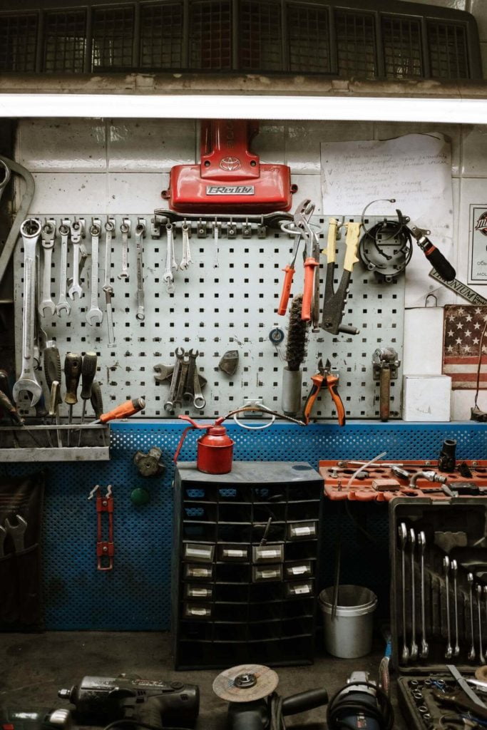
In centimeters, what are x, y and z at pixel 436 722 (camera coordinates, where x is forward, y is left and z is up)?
(171, -55, -102)

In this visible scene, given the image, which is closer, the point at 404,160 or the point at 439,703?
the point at 439,703

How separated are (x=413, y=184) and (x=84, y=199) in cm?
137

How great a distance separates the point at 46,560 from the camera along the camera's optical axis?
241 centimetres

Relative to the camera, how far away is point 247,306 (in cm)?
248

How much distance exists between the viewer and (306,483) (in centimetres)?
212

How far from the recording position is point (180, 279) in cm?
247

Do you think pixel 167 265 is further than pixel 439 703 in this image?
Yes

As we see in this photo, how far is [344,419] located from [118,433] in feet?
2.96

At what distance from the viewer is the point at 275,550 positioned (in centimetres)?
208

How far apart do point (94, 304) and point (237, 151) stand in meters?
0.84

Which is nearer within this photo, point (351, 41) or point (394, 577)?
point (394, 577)

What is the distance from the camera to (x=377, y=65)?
2.44m

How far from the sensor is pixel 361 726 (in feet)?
5.54

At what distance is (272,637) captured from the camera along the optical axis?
2.13 meters

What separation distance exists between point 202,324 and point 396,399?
0.88 m

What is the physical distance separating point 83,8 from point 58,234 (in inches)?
35.6

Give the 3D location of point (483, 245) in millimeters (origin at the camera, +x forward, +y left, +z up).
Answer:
(2533, -1018, 506)

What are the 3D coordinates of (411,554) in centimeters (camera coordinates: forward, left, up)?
(208, -59, -66)

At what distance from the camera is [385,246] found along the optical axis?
2.48 m

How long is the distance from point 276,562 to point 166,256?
127cm
